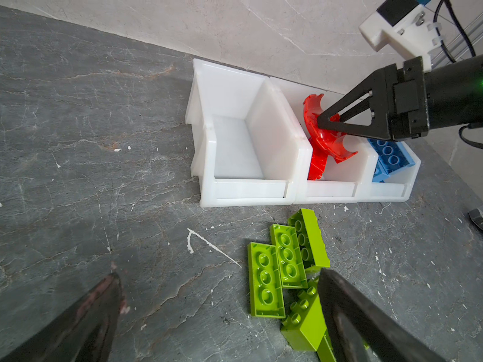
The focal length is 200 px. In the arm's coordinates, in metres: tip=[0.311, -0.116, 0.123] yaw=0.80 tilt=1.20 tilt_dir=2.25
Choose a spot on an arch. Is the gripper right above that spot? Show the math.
Arch: at (309, 112)
Where the gripper would land: (182, 323)
Gap right in the picture ≈ 0.133 m
Gap up in the picture ≈ 0.214 m
Picture right, in the arm's axes = (cos(yaw), sin(yaw)) = (cos(0.80), sin(0.80)) = (0.697, 0.717)
Picture up, in the arm's axes = (-sin(yaw), cos(yaw)) = (-0.717, 0.697)
Move = gap right × picture right + gap up × picture up = 0.133 × (0.697, 0.717) + 0.214 × (-0.717, 0.697) = (-0.061, 0.245) m
Target = tip + move = (0.311, -0.116) + (-0.061, 0.245) = (0.250, 0.129) m
Length of the move = √((-0.061)² + 0.245²) = 0.252 m
Lined up (within 0.02 m)? 0.252 ≥ 0.02, so no
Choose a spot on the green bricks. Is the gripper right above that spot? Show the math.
Green bricks: at (287, 253)
Where the gripper would land: (182, 323)
Gap right in the picture ≈ 0.112 m
Gap up in the picture ≈ 0.063 m
Picture right, in the arm's axes = (cos(yaw), sin(yaw)) = (cos(0.80), sin(0.80)) = (0.697, 0.717)
Picture up, in the arm's axes = (-sin(yaw), cos(yaw)) = (-0.717, 0.697)
Move = gap right × picture right + gap up × picture up = 0.112 × (0.697, 0.717) + 0.063 × (-0.717, 0.697) = (0.033, 0.124) m
Target = tip + move = (0.311, -0.116) + (0.033, 0.124) = (0.344, 0.008) m
Length of the move = √(0.033² + 0.124²) = 0.128 m
Lined up (within 0.02 m)? 0.128 ≥ 0.02, so no
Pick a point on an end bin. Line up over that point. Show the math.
End bin: at (388, 191)
Where the gripper would land: (182, 323)
Gap right in the picture ≈ 0.297 m
Gap up in the picture ≈ 0.161 m
Picture right, in the arm's axes = (cos(yaw), sin(yaw)) = (cos(0.80), sin(0.80)) = (0.697, 0.717)
Picture up, in the arm's axes = (-sin(yaw), cos(yaw)) = (-0.717, 0.697)
Move = gap right × picture right + gap up × picture up = 0.297 × (0.697, 0.717) + 0.161 × (-0.717, 0.697) = (0.092, 0.325) m
Target = tip + move = (0.311, -0.116) + (0.092, 0.325) = (0.403, 0.209) m
Length of the move = √(0.092² + 0.325²) = 0.338 m
Already lined up (within 0.02 m)? 0.338 ≥ 0.02, so no
